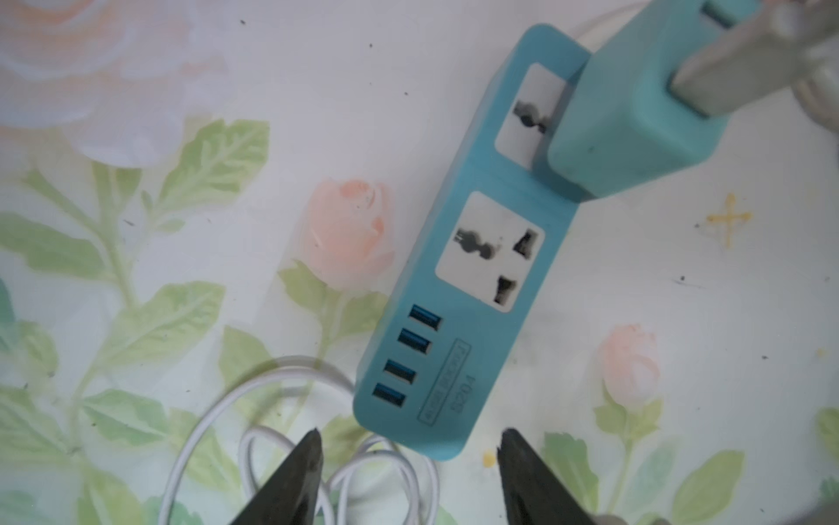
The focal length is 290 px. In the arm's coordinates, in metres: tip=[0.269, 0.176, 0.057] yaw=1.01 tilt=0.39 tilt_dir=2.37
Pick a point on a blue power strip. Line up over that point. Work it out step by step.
Blue power strip: pixel (499, 221)
Spot straight below the gripper: (409, 407)
Gap right in the picture: about 0.034 m
Gap up in the picture: about 0.068 m
Picture right, in the arm's axes = (cos(yaw), sin(yaw)) = (cos(1.01), sin(1.01)) = (0.532, 0.847)
Picture up, in the arm's axes = (-sin(yaw), cos(yaw)) = (-0.847, 0.532)
Move = gap right * picture right + gap up * picture up = 0.034 * (0.532, 0.847) + 0.068 * (-0.847, 0.532) = (-0.040, 0.065) m
Target = tip + move = (0.269, 0.176) + (-0.040, 0.065) = (0.229, 0.241) m
Length of the move = sqrt((-0.040)^2 + 0.065^2) = 0.076 m
Lined up already (within 0.02 m)? 0.076 >= 0.02, so no
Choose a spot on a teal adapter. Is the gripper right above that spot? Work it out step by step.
Teal adapter: pixel (549, 152)
Spot straight below the gripper: (409, 407)
Gap right in the picture: about 0.045 m
Gap up in the picture: about 0.088 m
Picture right, in the arm's axes = (cos(yaw), sin(yaw)) = (cos(1.01), sin(1.01)) = (0.532, 0.847)
Picture up, in the arm's axes = (-sin(yaw), cos(yaw)) = (-0.847, 0.532)
Move = gap right * picture right + gap up * picture up = 0.045 * (0.532, 0.847) + 0.088 * (-0.847, 0.532) = (-0.051, 0.085) m
Target = tip + move = (0.269, 0.176) + (-0.051, 0.085) = (0.218, 0.261) m
Length of the move = sqrt((-0.051)^2 + 0.085^2) = 0.099 m
Lined up (within 0.02 m)? 0.099 >= 0.02, so no
